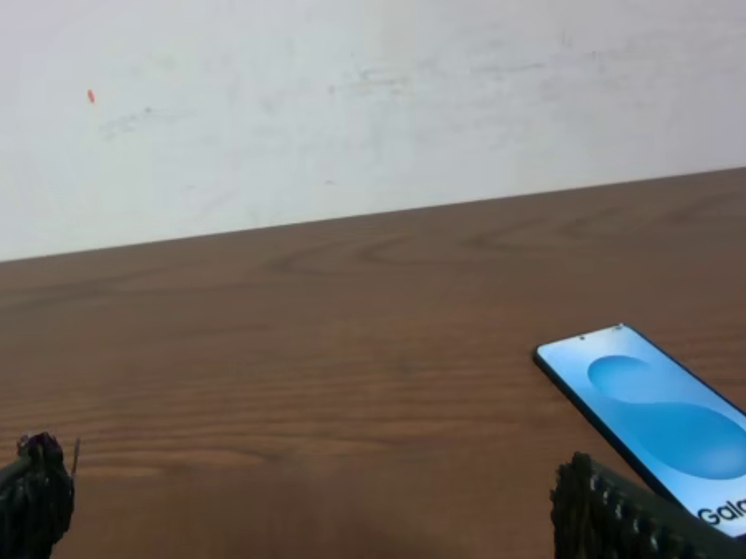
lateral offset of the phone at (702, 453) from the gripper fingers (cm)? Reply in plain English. Best guess: 20.1 cm to the right.
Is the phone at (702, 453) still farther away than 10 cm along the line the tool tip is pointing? Yes.
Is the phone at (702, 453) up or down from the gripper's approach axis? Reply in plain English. Shift down.
